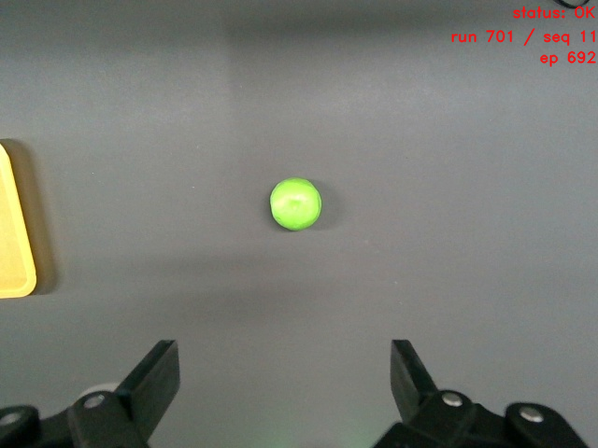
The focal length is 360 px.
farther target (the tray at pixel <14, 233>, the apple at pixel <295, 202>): The tray
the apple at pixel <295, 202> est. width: 3.0 inches
